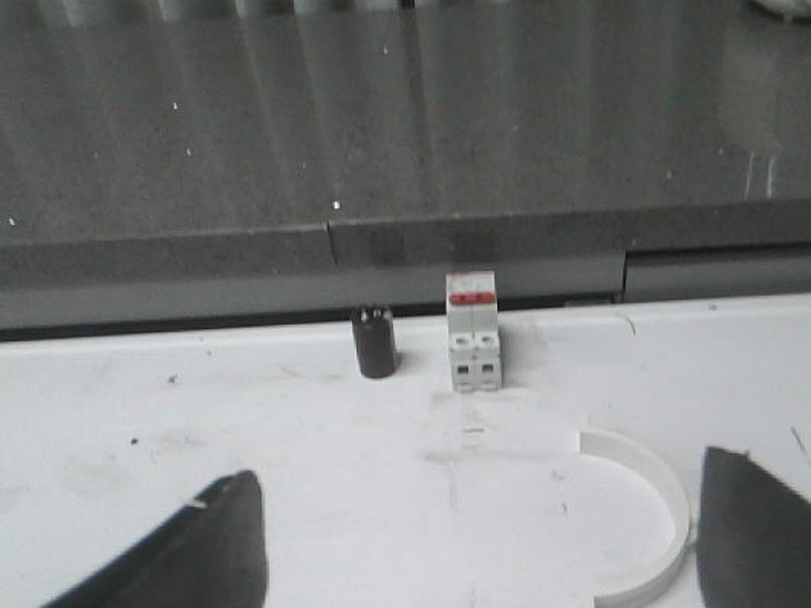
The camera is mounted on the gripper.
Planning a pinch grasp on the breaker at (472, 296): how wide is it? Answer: 3.4 centimetres
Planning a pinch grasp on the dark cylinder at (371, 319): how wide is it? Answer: 2.7 centimetres
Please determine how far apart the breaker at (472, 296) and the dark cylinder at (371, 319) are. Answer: 7.5 centimetres
